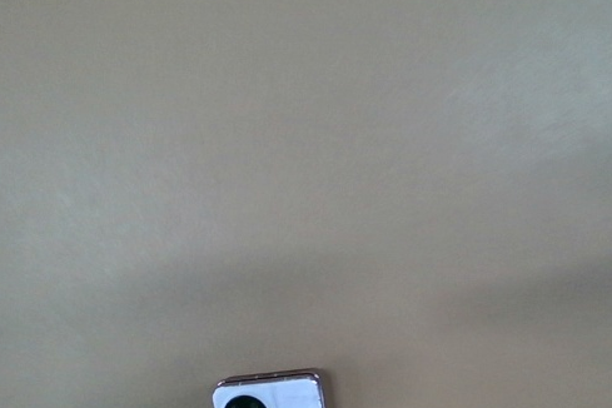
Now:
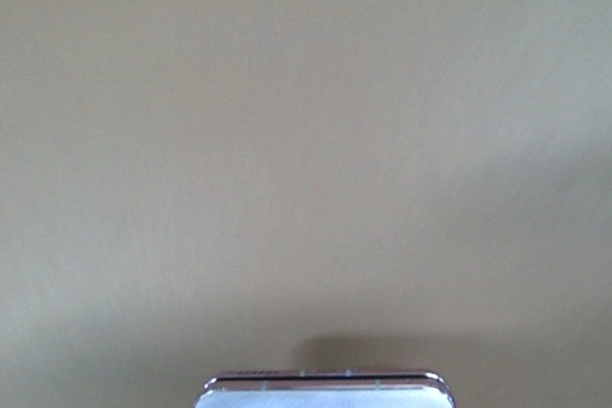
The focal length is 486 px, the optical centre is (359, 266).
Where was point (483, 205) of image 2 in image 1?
[376, 222]
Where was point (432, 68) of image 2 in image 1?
[352, 140]
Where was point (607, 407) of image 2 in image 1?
[439, 342]
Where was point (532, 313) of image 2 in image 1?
[400, 286]
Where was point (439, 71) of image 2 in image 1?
[357, 142]
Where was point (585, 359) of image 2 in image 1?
[428, 314]
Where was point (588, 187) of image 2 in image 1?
[437, 216]
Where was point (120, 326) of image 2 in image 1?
[164, 274]
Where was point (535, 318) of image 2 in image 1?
[401, 289]
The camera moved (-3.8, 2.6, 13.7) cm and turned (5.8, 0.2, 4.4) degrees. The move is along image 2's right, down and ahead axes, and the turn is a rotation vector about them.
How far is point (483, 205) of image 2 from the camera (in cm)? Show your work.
Same point in image 1: (376, 222)
Lens distortion: small
With the camera's turn undone = (376, 222) rotated by (-5.8, -0.2, -4.4) degrees = (373, 270)
Shift in x = 373 - 483 = -110 px
Pixels from centre = 373 - 359 = 14 px
Depth = (focal length · move right - pixels from centre · move ahead) / shift = (486 · (-3.8) - 14 · 13.7) / (-110) = (-1846.8 - 191.8) / (-110) = -2038.6 / (-110) = 18.5 cm
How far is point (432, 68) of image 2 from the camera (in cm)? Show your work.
Same point in image 1: (352, 140)
Lens distortion: small
With the camera's turn undone = (352, 140) rotated by (-5.8, -0.2, -4.4) degrees = (343, 192)
Shift in y = 192 - 68 = 124 px
Pixels from centre = 192 - 266 = -74 px
Depth = (focal length · move down - pixels from centre · move ahead) / shift = (486 · 2.6 - (-74) · 13.7) / 124 = (1263.6 - (-1013.8)) / 124 = 2277.4 / 124 = 18.4 cm
